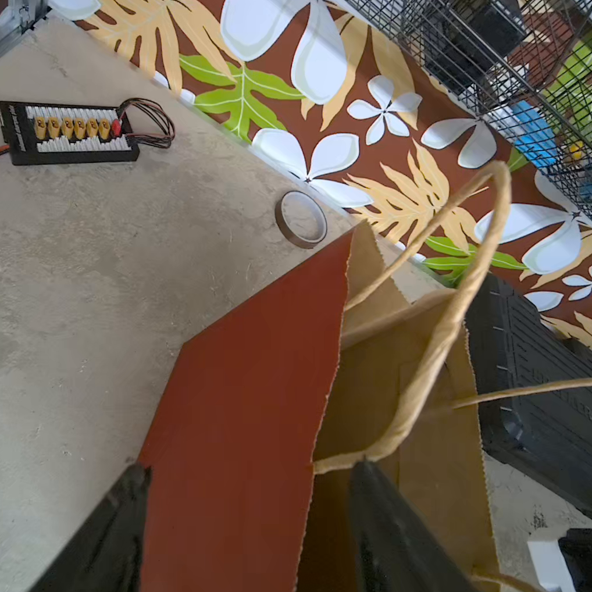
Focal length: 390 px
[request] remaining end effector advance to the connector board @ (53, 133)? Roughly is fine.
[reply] 0.39 m
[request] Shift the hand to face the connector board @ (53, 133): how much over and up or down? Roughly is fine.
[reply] left 0.23 m / up 0.01 m
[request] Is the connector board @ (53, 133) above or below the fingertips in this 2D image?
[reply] above
